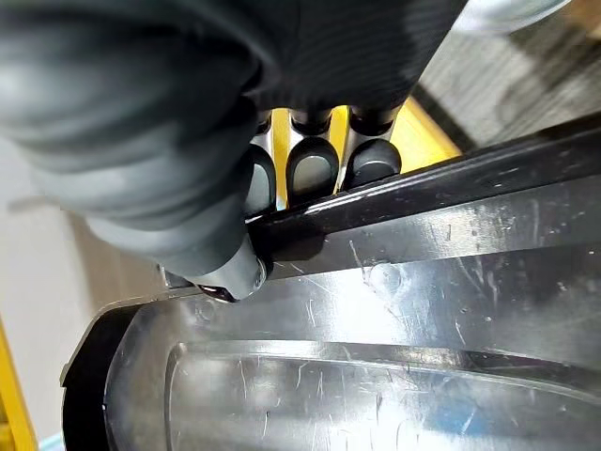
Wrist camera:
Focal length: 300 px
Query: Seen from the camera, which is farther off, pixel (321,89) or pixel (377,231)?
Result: pixel (377,231)
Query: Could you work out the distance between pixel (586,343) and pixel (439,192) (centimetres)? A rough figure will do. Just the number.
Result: 7
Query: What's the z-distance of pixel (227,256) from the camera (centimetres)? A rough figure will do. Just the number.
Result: 8
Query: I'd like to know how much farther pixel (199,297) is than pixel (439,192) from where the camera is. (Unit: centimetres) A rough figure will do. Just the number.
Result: 6
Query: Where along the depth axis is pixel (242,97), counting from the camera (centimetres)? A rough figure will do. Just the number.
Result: 6
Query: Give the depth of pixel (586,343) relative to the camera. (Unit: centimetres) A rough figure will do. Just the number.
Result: 10
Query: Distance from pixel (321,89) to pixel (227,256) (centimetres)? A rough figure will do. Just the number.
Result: 5
